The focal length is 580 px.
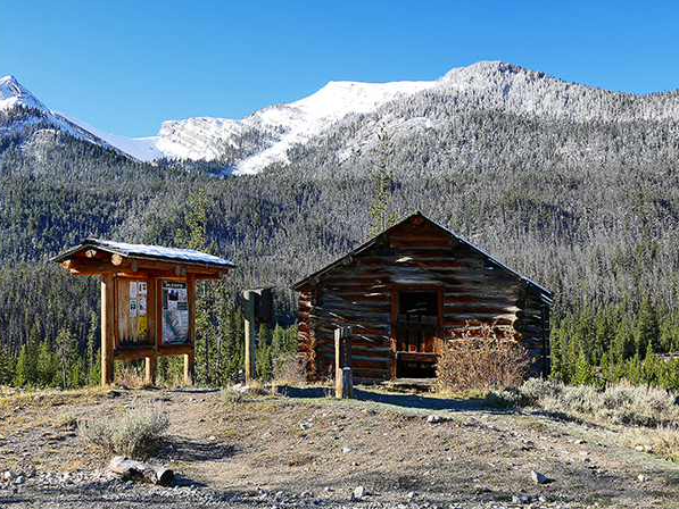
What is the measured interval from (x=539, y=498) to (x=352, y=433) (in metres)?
2.94

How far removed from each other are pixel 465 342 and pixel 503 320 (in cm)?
159

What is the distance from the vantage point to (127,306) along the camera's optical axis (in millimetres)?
11122

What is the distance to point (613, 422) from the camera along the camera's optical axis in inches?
380

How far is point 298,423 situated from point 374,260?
23.6 feet

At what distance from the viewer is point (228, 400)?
9367mm

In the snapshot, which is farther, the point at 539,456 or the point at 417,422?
the point at 417,422

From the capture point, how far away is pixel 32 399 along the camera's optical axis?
31.3ft

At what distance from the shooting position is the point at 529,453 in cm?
681

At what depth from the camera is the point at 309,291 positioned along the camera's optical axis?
16073 mm

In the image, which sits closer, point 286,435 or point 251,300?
point 286,435

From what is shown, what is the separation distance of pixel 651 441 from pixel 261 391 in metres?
6.15

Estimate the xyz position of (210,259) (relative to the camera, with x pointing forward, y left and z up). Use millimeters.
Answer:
(12284, 2756, -114)

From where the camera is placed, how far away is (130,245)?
10.8m

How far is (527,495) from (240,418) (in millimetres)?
4597

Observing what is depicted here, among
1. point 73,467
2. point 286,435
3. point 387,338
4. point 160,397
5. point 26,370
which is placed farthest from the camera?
point 26,370

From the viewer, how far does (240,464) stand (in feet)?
22.9

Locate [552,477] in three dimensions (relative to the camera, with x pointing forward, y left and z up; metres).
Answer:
(6.00, -2.16, -2.28)

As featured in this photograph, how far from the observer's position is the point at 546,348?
16.4 m

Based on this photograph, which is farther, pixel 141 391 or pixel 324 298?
pixel 324 298

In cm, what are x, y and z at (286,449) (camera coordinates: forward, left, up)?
(745, 69, -252)

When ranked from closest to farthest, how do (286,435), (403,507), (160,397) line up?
(403,507) < (286,435) < (160,397)

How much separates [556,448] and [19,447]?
6.63m
